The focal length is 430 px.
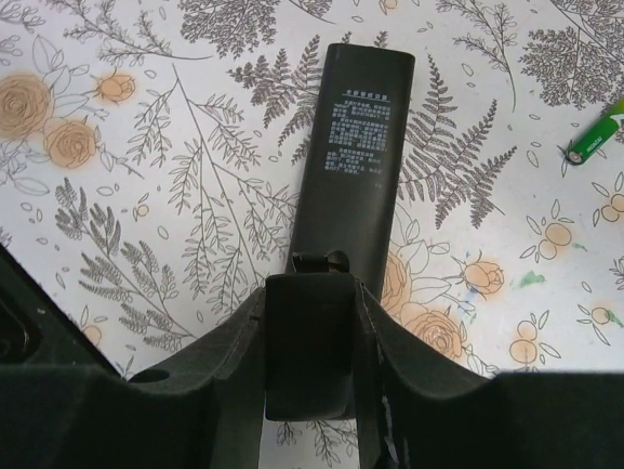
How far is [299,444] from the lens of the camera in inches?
7.59

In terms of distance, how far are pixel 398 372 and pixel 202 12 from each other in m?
0.24

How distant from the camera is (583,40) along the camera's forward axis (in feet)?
0.76

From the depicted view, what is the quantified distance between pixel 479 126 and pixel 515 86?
0.103 feet

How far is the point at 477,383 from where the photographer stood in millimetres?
69

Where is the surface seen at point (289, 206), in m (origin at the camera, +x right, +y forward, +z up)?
(-0.011, 0.217, 0.014)

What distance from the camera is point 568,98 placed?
8.85 inches

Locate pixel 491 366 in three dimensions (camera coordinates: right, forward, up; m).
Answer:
(0.085, 0.197, -0.062)

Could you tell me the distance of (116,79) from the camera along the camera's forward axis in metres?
0.24

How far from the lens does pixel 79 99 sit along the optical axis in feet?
0.77

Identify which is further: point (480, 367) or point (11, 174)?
point (11, 174)

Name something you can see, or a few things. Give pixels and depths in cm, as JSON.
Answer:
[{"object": "small black battery cover", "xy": [306, 348], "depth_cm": 12.8}, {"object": "remote control", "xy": [358, 157], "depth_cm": 20.5}]

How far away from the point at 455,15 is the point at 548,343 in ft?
0.59

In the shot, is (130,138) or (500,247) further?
(130,138)

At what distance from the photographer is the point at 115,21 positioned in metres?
0.24

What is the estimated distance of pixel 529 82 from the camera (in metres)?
0.23

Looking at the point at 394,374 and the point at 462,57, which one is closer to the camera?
the point at 394,374

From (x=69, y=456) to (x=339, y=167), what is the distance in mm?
179
